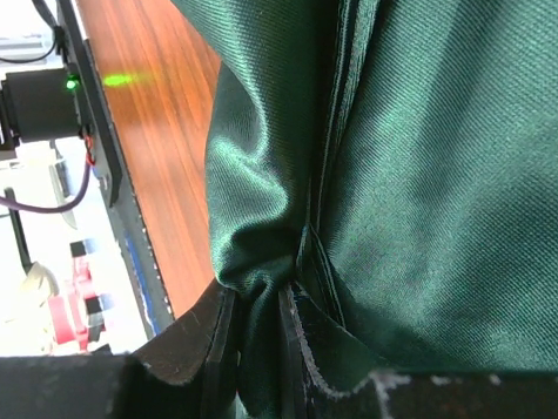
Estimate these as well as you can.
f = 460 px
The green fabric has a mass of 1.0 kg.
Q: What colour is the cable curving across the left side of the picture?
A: Dark purple
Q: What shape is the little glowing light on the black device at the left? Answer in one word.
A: Round
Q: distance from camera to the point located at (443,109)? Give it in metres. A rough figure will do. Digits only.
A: 0.09
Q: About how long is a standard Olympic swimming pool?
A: A standard Olympic swimming pool is 50 metres long.
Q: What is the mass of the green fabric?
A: The green fabric has a mass of 1.0 kg.
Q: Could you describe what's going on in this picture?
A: A dark gripper at the bottom of the view is pinching a piece of shiny green fabric, which bunches up between its jaws. Behind it is a reddish-brown wood-grain surface. On the left there is a dark strip or rail, along with a black device, some cables and a few blurry objects on a white background.
